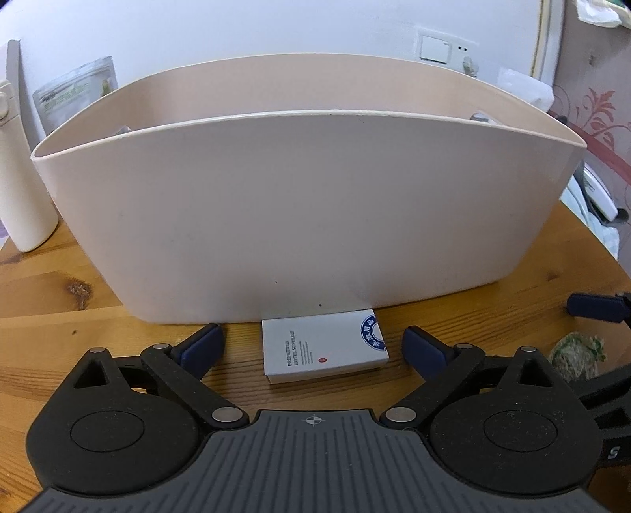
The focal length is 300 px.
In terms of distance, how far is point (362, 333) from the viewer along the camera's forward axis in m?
0.144

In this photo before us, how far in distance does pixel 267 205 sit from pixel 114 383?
7.3 centimetres

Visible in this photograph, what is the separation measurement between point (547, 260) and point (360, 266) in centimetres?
20.8

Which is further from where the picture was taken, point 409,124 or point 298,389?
point 298,389

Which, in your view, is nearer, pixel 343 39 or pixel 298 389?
pixel 298 389

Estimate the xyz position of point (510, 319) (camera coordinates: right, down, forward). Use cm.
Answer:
(13.3, 4.1, 16.5)

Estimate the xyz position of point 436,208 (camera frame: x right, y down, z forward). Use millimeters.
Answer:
(47, -19, 106)

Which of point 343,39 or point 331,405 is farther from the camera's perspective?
point 343,39

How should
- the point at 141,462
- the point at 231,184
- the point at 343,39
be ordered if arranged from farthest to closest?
the point at 343,39 > the point at 231,184 > the point at 141,462

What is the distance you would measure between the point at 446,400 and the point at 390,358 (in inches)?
3.30

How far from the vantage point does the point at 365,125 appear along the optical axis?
0.075 metres

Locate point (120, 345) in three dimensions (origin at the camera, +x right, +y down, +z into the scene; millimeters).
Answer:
(-118, 53, 146)

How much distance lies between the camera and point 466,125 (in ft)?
0.254

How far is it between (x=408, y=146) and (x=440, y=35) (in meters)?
0.600

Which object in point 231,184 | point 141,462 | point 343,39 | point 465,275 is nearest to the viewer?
point 141,462

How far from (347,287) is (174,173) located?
0.296 ft

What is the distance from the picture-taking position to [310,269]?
12.2 centimetres

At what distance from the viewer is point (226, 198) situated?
0.289 feet

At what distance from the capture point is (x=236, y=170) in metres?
0.081

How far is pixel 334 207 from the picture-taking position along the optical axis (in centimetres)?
9.8

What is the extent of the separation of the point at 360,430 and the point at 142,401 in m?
0.053

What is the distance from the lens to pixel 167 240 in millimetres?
99

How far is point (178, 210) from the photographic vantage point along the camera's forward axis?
89 mm
